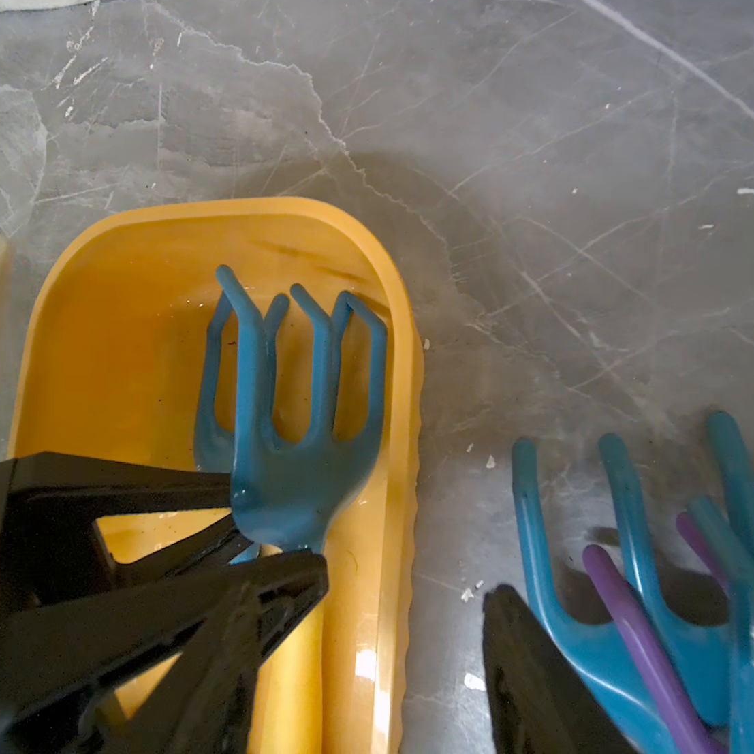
Would you say the yellow handle is less than 95 mm from the gripper's fingertips? (yes/no) Answer: no
